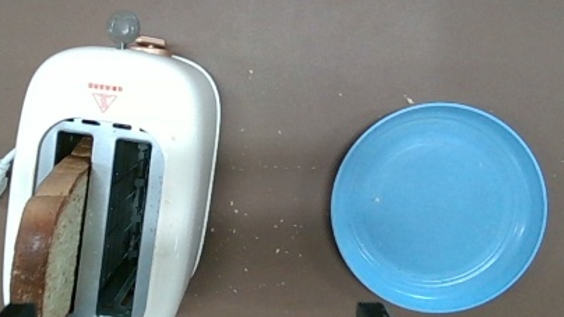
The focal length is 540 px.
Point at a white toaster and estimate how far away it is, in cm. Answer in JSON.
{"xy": [145, 104], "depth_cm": 36.5}
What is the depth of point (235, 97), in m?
0.526
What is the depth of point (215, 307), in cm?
53.7
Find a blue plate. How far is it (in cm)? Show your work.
Pixel: (440, 204)
Edge pixels: (331, 208), (546, 208)
Apparent size = 546 - 331 = 215 px
True size ≈ 19.7 cm
Distance = focal length · true size / apparent size = 540 · 19.7 / 215 = 49.5 cm
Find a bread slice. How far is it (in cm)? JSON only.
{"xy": [49, 236], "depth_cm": 30.2}
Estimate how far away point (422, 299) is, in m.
0.510
